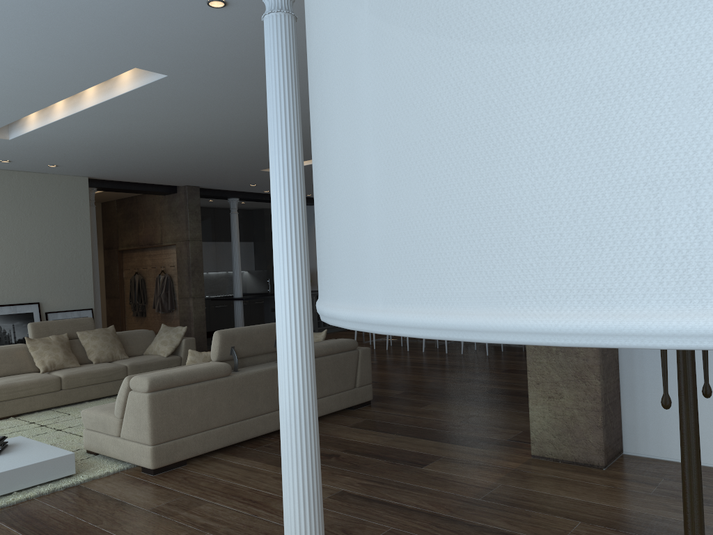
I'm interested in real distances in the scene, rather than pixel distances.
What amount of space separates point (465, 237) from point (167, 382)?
4.45 metres

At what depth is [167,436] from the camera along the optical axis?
446 centimetres

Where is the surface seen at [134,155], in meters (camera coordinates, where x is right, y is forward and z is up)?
(-2.87, 7.99, 1.45)

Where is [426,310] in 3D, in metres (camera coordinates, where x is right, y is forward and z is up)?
(0.04, 0.37, -0.03)

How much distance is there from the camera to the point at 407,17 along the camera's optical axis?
37 centimetres

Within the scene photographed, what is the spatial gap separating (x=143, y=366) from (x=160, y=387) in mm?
3401

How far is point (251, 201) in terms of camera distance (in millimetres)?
12861

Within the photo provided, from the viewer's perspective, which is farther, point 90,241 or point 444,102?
point 90,241

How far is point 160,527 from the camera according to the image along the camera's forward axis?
3.47 m

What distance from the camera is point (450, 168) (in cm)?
35

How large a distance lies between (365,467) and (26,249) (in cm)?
663

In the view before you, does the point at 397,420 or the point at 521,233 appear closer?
the point at 521,233

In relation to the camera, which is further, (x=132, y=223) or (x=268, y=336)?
(x=132, y=223)

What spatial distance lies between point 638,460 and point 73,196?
8.30m

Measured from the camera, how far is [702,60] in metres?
0.28

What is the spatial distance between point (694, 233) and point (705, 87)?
7 cm

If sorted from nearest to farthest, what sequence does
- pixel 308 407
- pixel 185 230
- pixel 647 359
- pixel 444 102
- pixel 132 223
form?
pixel 444 102, pixel 308 407, pixel 647 359, pixel 185 230, pixel 132 223

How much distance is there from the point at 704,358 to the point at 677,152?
40cm

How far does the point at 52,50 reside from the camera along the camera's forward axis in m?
4.24

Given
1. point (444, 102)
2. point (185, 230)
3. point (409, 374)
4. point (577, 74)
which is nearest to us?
point (577, 74)

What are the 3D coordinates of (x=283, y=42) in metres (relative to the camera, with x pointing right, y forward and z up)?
(-0.34, 2.86, 1.04)

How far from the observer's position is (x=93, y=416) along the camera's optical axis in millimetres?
4842

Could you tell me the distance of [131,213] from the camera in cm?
1197
